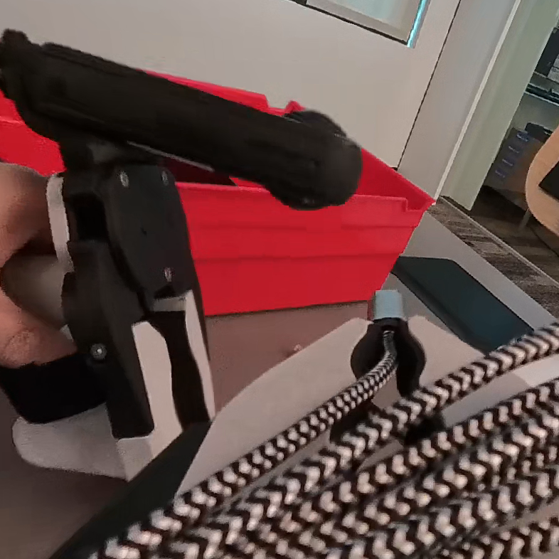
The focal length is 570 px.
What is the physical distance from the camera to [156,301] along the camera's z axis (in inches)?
10.63

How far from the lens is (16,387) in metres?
0.226

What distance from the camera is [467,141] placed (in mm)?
3678

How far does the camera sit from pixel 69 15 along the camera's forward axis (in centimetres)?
272.8

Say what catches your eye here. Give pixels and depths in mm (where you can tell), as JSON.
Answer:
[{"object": "zigzag-braided cable", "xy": [451, 526]}, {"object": "red bin", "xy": [304, 238], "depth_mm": 407}]

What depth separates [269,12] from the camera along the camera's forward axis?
303.8 centimetres

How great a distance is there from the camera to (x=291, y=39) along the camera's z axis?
3143 millimetres

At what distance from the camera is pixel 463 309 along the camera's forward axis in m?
0.544

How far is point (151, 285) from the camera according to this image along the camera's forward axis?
23.0cm
